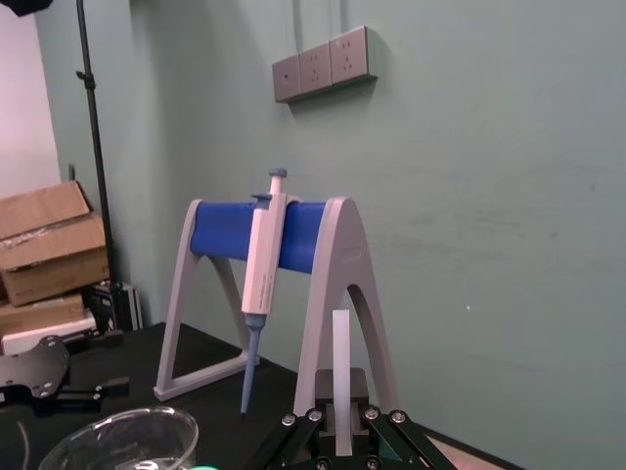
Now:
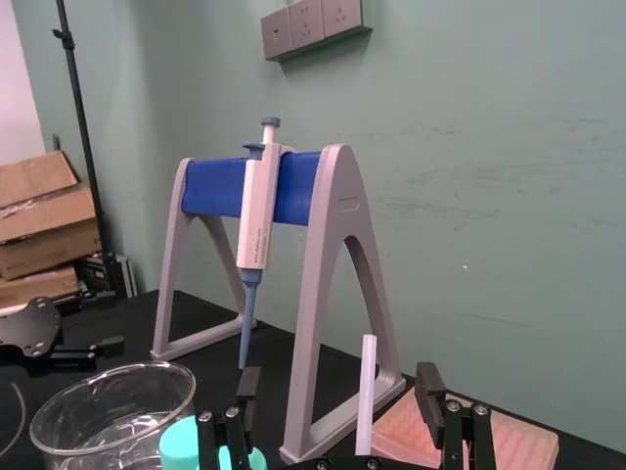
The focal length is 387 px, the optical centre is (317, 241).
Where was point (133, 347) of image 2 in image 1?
[137, 384]
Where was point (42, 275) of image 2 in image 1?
[50, 302]
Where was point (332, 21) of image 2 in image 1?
[339, 68]
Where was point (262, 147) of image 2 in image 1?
[269, 197]
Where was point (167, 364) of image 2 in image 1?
[172, 410]
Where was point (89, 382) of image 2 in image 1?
[95, 427]
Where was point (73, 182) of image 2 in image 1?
[86, 211]
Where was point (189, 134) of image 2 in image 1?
[199, 169]
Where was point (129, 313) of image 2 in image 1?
[134, 347]
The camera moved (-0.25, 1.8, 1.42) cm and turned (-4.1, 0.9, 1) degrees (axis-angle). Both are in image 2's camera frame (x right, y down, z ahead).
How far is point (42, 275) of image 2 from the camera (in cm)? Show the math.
In image 1: (50, 302)
Lens distortion: small
Without the rotation = (50, 302) rotated by (4.1, -0.9, -1) degrees = (44, 279)
Shift in y = 279 − 275 = 4 px, too small to triangulate
Estimated depth ≈ 153.8 cm
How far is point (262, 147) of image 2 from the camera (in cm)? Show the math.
In image 1: (269, 197)
Lens distortion: small
Without the rotation = (269, 197) rotated by (4.1, -0.9, -1) degrees = (261, 169)
Shift in y = 169 − 147 = 22 px
Pixels from centre = 169 − 241 = -72 px
Depth = (focal length × move down − pixels from centre × move ahead) ÷ shift = (387 × 1.8 − (-72) × 1.42) ÷ 22 = (696.6 − (-102.24)) ÷ 22 = 798.84 ÷ 22 = 36.3 cm
